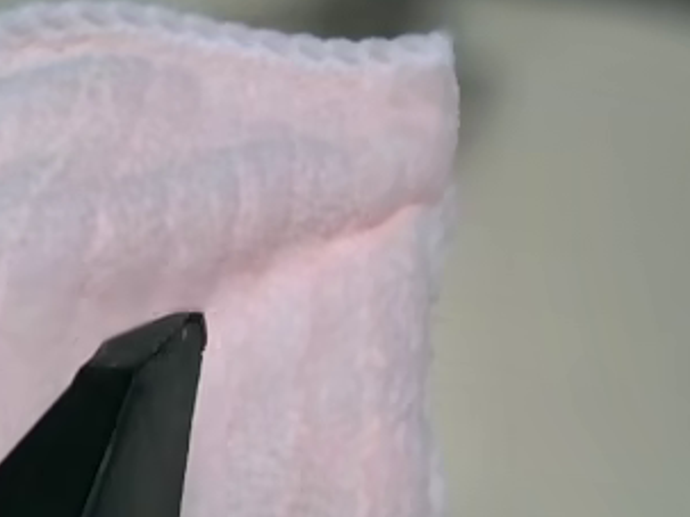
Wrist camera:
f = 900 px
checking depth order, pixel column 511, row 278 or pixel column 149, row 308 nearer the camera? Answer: Pixel column 149, row 308
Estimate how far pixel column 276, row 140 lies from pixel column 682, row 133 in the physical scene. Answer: 6.7 in
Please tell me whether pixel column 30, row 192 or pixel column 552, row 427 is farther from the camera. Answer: Pixel column 552, row 427
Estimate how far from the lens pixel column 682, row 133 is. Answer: 12.2 in
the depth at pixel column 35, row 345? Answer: 6.6 in
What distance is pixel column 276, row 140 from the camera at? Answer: 8.1 in
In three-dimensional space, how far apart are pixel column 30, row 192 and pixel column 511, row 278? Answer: 5.4 in
